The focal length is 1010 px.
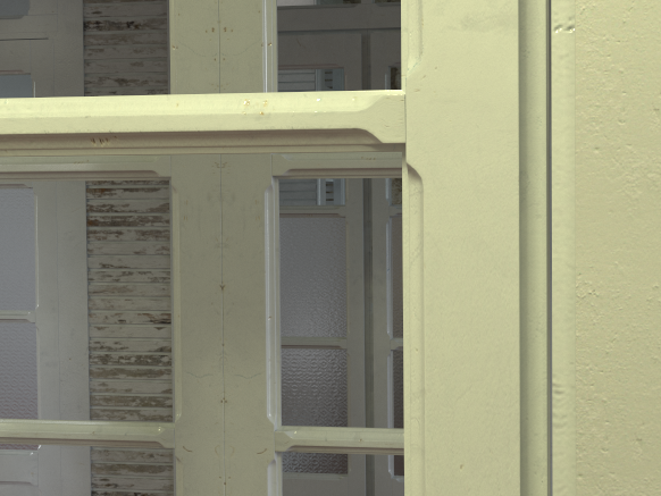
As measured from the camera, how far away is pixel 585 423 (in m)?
0.62

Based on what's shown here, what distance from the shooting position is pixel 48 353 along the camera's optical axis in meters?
3.37

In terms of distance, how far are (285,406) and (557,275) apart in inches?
103

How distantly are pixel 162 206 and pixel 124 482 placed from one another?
904 millimetres

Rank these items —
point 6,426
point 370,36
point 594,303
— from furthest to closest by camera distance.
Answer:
point 370,36, point 6,426, point 594,303

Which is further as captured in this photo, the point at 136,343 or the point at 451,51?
the point at 136,343

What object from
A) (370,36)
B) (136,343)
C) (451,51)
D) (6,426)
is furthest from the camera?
(136,343)

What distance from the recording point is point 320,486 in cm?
318

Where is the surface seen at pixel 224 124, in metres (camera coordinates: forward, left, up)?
(0.71, 0.07, 0.09)

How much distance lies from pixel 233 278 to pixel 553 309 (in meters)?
1.00

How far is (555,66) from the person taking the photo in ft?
2.15

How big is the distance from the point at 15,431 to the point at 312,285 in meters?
1.53

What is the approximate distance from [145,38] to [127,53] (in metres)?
0.08

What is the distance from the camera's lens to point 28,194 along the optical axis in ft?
11.1

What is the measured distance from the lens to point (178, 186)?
1.63 m

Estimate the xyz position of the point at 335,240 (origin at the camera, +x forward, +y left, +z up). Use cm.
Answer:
(314, -2, 3)

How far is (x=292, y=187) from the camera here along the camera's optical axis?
3.17m

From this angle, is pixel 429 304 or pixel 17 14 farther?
pixel 17 14

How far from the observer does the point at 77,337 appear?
334cm

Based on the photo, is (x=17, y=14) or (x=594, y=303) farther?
(x=17, y=14)

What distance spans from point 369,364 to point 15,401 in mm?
1189

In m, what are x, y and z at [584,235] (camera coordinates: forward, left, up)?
(0.62, -0.16, 0.01)

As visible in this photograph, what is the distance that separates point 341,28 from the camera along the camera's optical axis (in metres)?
3.09
